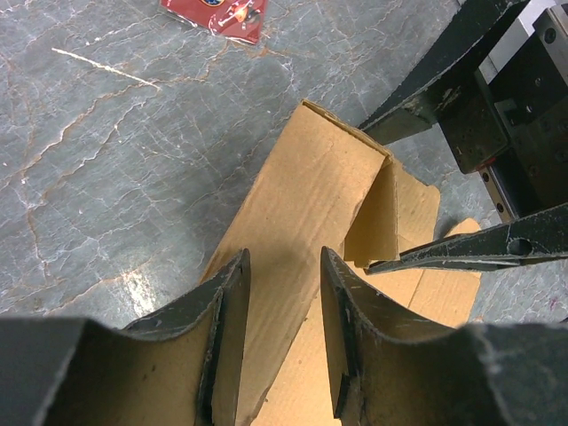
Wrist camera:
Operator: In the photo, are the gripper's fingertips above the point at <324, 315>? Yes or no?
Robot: yes
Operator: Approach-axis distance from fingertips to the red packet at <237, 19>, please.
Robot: 18.8 cm
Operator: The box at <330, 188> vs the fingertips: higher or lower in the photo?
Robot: higher
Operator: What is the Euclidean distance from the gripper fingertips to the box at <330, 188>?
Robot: 4.1 cm
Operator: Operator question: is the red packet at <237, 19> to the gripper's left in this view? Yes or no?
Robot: yes
